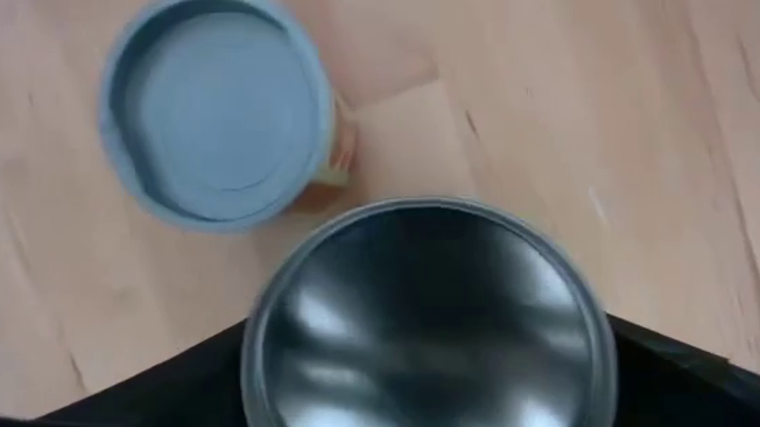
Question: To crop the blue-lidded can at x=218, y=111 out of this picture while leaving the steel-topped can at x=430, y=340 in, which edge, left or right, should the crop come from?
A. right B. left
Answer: B

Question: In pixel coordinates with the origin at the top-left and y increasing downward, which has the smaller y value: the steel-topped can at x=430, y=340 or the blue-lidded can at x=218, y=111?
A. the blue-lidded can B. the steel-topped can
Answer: A

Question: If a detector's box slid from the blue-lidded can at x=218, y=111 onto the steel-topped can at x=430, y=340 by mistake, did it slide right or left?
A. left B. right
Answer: B

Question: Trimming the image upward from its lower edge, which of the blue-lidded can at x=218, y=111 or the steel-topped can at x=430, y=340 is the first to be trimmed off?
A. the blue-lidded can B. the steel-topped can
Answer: B

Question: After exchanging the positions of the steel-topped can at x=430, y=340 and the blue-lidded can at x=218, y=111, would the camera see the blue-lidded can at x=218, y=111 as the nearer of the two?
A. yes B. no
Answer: A

